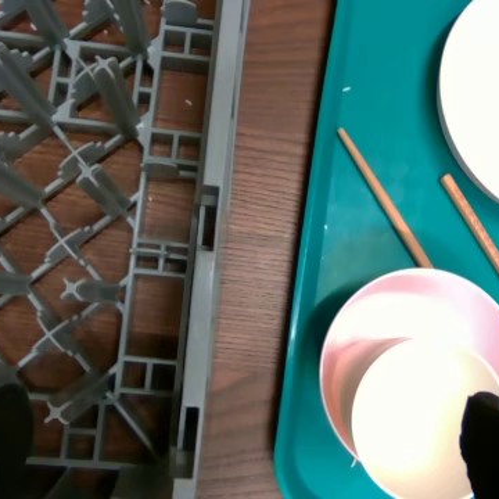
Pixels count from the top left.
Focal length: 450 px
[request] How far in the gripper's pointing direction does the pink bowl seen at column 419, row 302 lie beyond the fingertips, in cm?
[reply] Close to 16.3 centimetres.
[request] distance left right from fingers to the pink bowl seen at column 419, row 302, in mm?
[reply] It comes to 104 millimetres to the right.
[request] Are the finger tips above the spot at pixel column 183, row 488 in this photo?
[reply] Yes.
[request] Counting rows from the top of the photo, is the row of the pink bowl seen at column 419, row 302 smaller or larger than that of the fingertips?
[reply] The row number is smaller for the pink bowl seen at column 419, row 302.
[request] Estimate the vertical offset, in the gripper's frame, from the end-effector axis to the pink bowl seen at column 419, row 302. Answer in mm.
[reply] Move the gripper 78 millimetres down.
